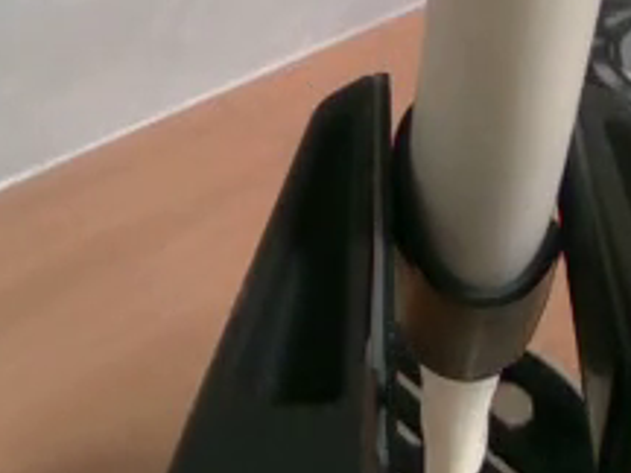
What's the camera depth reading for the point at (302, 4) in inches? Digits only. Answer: 32.7
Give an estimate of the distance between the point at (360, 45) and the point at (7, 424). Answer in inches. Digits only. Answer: 19.0
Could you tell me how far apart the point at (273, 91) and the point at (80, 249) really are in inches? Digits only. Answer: 9.4
